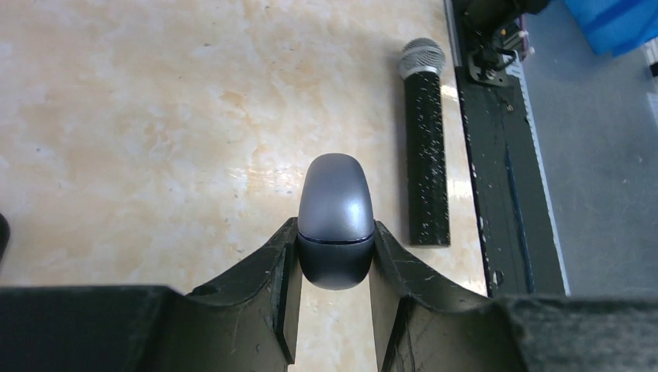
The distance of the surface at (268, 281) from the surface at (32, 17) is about 324 millimeters.
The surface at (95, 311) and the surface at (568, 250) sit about 517 millimeters from each other.
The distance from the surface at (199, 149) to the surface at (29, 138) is 115 millimeters.
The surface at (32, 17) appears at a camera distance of 260 millimeters.
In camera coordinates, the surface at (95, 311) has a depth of 33 millimeters.
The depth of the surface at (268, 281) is 80 millimeters.
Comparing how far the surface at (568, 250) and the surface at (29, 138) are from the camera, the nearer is the surface at (29, 138).
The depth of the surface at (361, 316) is 302 millimeters.
